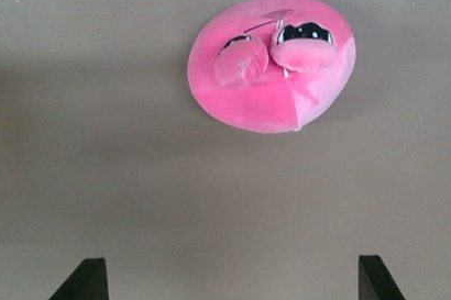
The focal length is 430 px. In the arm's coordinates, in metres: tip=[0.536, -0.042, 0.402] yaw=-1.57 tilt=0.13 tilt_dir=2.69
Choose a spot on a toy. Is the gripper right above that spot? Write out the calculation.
Toy: at (273, 60)
Spot straight below the gripper: (264, 106)
Gap right in the picture: about 0.009 m
Gap up in the picture: about 0.049 m
Picture right, in the arm's axes = (cos(yaw), sin(yaw)) = (cos(-1.57), sin(-1.57)) = (0.001, -1.000)
Picture up, in the arm's axes = (-sin(yaw), cos(yaw)) = (1.000, 0.001)
Move = gap right * picture right + gap up * picture up = 0.009 * (0.001, -1.000) + 0.049 * (1.000, 0.001) = (0.049, -0.009) m
Goal = tip + move = (0.536, -0.042) + (0.049, -0.009) = (0.585, -0.051) m
Distance to move = sqrt(0.049^2 + (-0.009)^2) = 0.050 m
Lined up (within 0.02 m)? 0.050 >= 0.02, so no
